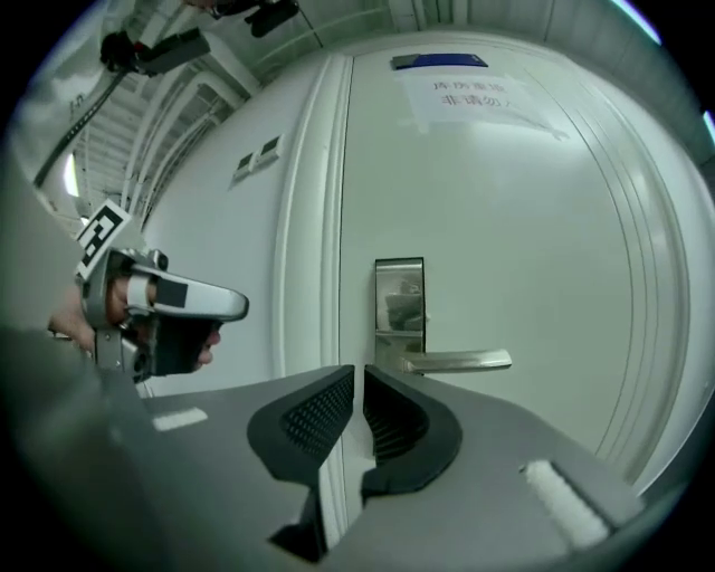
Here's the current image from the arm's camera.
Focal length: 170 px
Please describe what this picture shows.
A fisheye view shows a gripper's black fingers in front of a closed pale door with a metal handle, while a hand holds another gripper-like device at the left.
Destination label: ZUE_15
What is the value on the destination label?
The value is ZUE_15.
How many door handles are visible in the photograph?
There is one door handle visible.
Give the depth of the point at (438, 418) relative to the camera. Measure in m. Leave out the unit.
0.050
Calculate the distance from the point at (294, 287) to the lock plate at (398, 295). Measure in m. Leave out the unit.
0.167
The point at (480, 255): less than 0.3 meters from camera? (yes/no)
yes
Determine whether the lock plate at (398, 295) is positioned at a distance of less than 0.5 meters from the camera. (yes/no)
yes
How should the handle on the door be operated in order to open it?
Grip the lever near its free end and press it down gently before moving the door.
